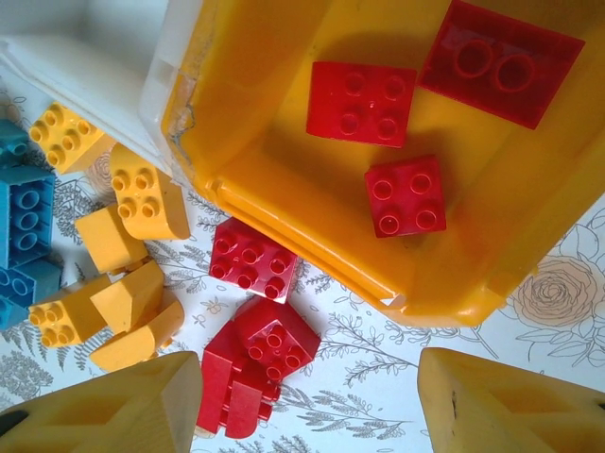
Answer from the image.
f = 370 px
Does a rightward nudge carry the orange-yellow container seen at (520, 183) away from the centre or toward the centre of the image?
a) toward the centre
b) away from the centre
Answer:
b
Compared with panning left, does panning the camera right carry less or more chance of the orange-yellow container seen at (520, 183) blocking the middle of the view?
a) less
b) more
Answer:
b
